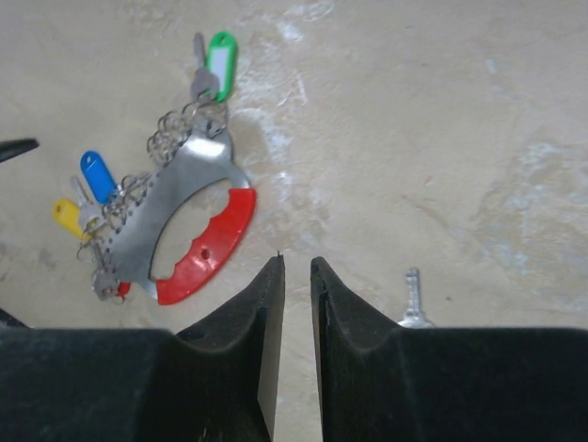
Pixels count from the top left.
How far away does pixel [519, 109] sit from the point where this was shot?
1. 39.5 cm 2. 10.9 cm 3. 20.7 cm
3.
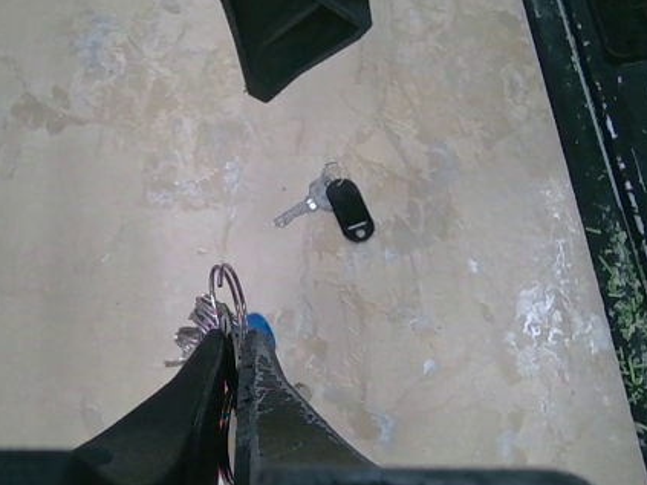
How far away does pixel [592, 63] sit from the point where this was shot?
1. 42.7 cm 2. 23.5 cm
1.
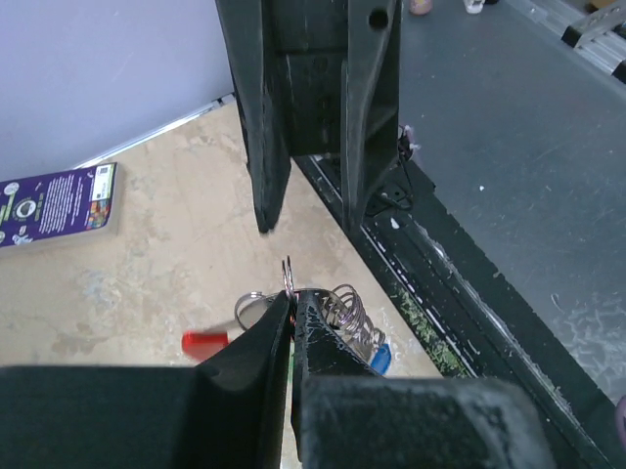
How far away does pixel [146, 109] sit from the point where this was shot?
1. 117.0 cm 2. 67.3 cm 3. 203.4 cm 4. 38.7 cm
2.
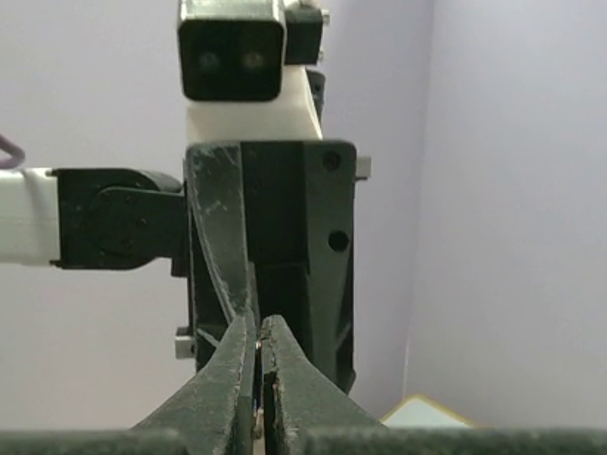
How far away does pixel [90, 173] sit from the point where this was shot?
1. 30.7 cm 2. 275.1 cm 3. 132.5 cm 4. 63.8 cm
1.
